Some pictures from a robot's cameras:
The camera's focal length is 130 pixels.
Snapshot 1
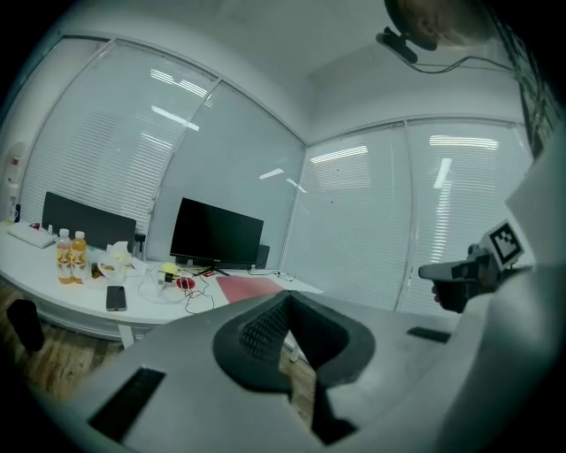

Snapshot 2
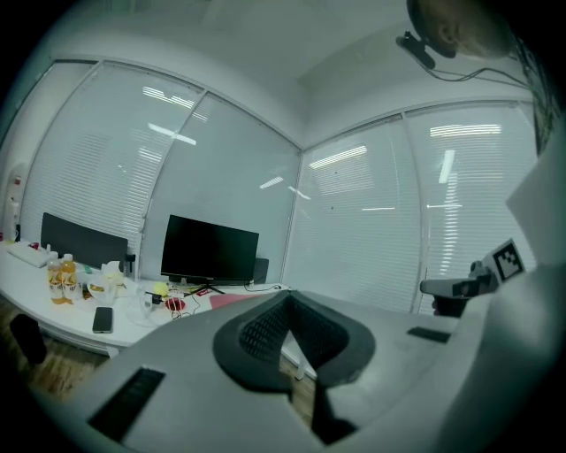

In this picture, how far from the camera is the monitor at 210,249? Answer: 0.79 metres
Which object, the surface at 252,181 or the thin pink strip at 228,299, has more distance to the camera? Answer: the surface at 252,181
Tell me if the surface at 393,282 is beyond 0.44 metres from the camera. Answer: yes
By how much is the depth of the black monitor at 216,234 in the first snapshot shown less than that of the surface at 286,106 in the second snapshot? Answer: 0.59 metres
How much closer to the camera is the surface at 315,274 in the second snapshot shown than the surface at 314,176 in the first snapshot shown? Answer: 0.33 metres
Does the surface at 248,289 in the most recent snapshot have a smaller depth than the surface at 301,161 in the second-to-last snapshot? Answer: yes
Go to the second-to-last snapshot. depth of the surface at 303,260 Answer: 1.29 metres
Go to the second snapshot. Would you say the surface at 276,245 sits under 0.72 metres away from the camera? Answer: no
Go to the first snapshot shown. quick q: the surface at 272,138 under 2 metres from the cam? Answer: yes
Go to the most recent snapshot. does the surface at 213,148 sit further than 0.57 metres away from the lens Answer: yes
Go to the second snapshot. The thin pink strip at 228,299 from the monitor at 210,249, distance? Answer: 0.34 metres
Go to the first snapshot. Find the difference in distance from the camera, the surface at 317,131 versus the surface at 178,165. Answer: 0.82 metres
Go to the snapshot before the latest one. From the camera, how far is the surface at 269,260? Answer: 1.40 metres
